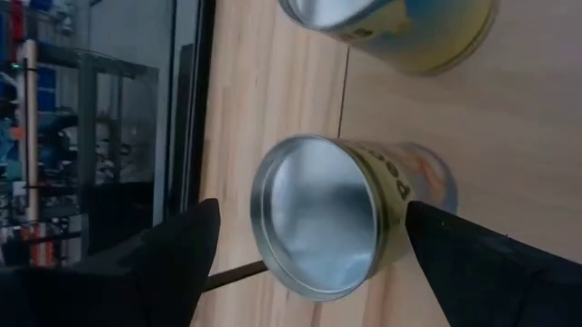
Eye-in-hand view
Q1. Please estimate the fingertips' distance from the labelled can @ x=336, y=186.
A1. 1.3 centimetres

